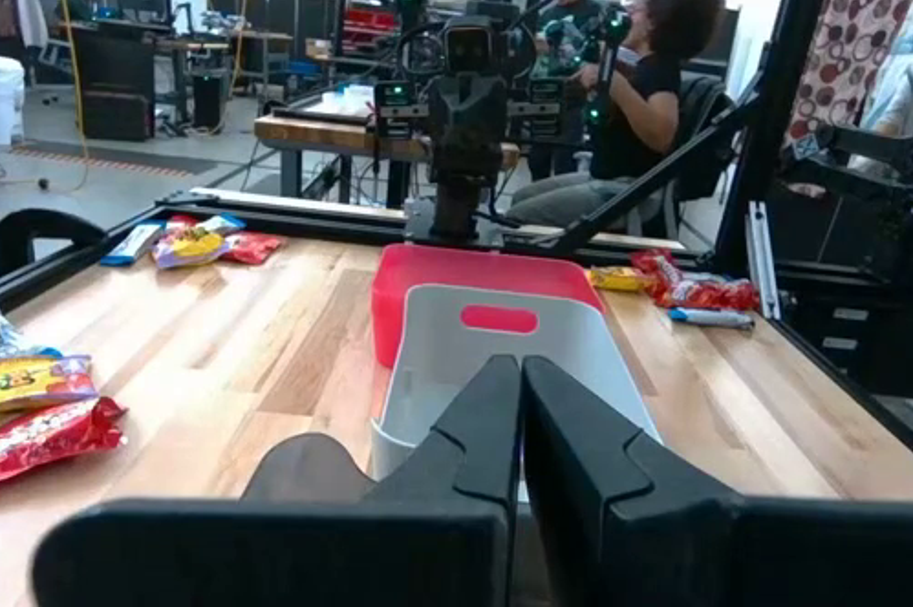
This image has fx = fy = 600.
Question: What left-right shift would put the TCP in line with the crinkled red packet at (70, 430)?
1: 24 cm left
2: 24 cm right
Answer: 1

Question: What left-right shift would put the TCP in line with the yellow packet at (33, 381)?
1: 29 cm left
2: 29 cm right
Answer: 1

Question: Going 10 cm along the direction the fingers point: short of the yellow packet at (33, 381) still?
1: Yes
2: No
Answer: 1

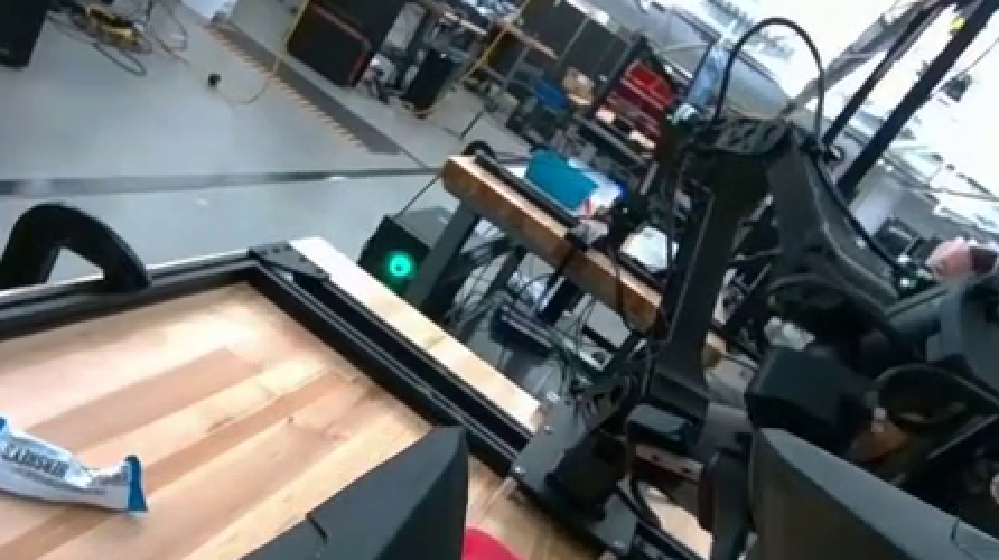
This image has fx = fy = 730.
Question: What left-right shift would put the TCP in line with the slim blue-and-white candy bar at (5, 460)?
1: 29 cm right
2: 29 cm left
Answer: 2

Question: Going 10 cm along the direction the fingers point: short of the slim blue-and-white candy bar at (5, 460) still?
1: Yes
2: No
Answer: 1

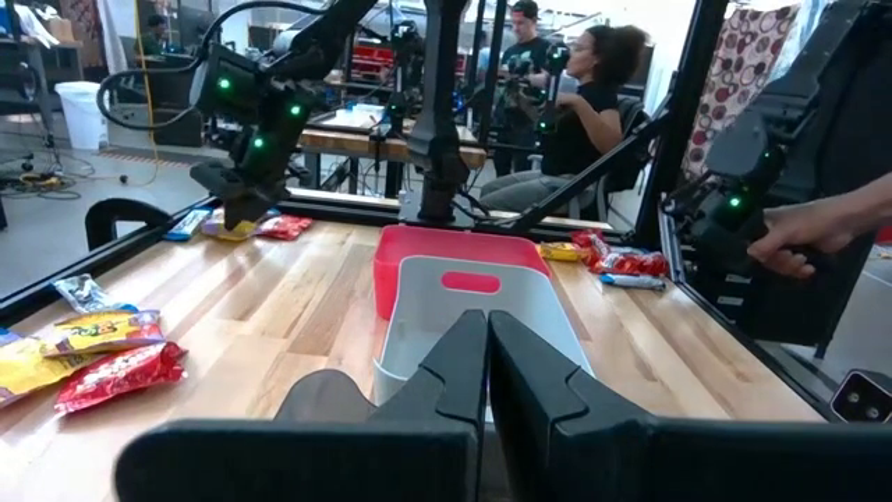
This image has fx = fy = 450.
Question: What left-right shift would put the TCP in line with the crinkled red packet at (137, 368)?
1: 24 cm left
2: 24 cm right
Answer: 1

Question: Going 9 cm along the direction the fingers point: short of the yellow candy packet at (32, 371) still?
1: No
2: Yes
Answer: 2

